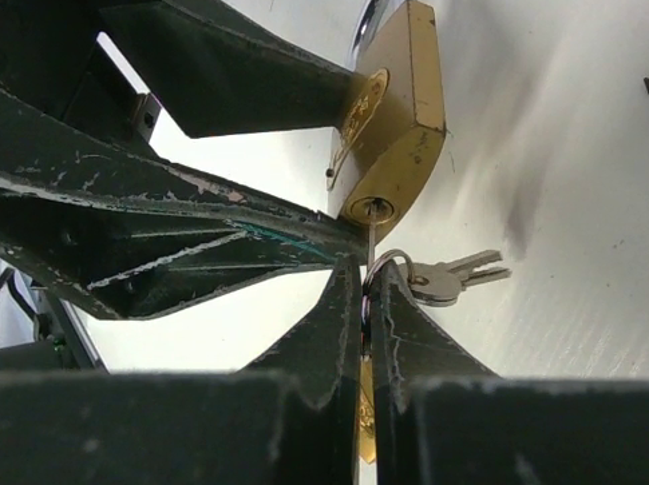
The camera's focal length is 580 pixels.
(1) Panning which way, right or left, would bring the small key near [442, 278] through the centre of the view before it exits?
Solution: right
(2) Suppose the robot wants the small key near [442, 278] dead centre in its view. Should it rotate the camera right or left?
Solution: right
